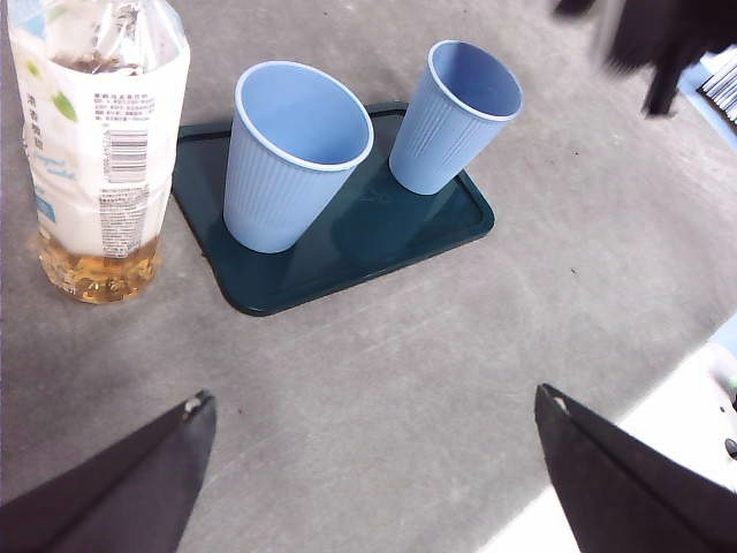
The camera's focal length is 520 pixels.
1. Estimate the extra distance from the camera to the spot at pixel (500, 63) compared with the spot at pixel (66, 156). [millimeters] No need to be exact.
216 mm, approximately.
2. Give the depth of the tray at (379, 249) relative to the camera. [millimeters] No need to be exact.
Approximately 420 mm.
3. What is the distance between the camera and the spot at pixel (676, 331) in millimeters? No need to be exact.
532 mm.
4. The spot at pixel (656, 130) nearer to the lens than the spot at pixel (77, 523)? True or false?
False
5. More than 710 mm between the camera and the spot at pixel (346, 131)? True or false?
False
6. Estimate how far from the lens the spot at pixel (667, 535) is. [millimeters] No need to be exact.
The camera is 75 mm from the spot at pixel (667, 535).
